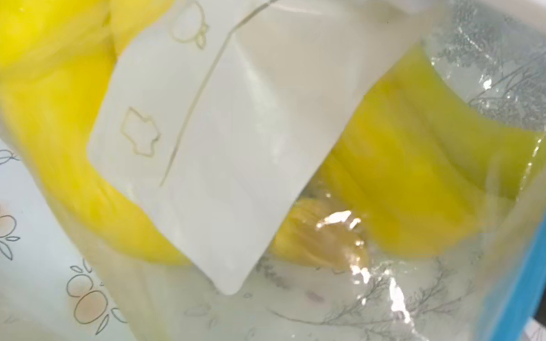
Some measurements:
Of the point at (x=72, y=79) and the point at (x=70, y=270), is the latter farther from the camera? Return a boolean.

True

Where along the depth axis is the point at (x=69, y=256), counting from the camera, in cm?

22.4cm

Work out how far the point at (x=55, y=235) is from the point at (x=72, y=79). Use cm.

7.8cm

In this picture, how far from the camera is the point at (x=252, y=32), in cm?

13.1cm

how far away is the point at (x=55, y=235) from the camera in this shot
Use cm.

22.9cm

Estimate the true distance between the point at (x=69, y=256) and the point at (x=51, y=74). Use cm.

7.7cm

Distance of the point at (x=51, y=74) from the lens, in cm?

18.0cm

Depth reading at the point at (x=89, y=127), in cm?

17.4cm

